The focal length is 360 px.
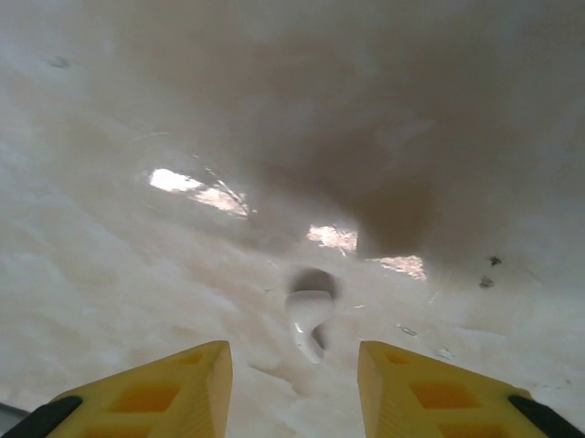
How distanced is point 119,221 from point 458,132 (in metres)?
0.11

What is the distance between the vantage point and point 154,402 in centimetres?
7.2

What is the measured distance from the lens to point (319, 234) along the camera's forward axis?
0.11 m

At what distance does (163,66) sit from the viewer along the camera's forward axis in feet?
0.32

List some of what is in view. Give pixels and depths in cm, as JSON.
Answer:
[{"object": "table", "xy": [109, 228], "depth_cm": 12.4}]

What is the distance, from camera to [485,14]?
82mm

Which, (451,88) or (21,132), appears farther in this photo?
(21,132)

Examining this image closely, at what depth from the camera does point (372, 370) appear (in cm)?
7.9

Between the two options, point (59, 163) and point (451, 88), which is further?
point (59, 163)

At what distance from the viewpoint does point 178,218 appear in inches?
4.65

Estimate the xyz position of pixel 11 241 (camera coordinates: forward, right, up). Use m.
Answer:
(0.133, -0.105, -0.007)

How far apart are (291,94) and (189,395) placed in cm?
7.5

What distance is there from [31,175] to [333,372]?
0.13m

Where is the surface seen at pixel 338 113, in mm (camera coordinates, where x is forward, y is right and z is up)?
(97, 12, 29)

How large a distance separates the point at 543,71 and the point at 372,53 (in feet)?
0.13

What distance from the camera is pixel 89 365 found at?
15.8 centimetres

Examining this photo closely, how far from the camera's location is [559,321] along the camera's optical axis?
0.373 feet

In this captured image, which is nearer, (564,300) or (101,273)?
(564,300)
